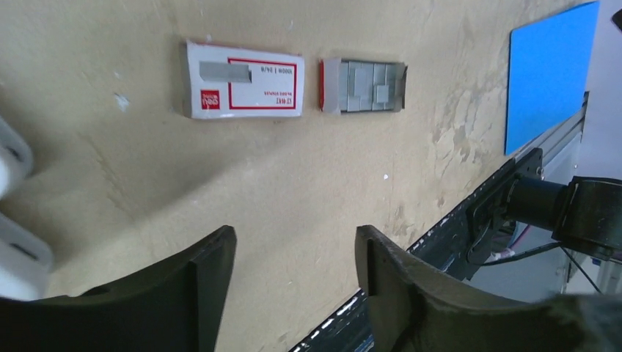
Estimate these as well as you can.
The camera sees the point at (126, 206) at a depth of 16.5 centimeters.
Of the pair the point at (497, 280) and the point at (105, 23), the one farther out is the point at (497, 280).
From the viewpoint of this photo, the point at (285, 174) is 22.1 centimeters away.
